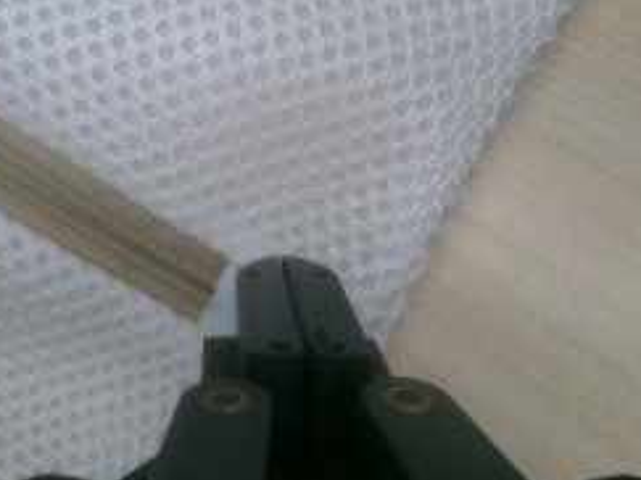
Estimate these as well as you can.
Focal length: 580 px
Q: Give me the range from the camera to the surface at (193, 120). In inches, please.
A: Its depth is about 4.4 inches.
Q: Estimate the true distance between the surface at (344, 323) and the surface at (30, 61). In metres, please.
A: I get 0.083 metres.
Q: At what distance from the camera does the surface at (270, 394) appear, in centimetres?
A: Roughly 6.4 centimetres from the viewpoint.
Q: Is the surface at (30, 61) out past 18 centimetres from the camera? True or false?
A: False.
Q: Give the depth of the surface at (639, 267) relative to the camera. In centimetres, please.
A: The camera is 11.6 centimetres from the surface at (639, 267).
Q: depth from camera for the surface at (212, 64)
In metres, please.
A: The depth is 0.114 metres.
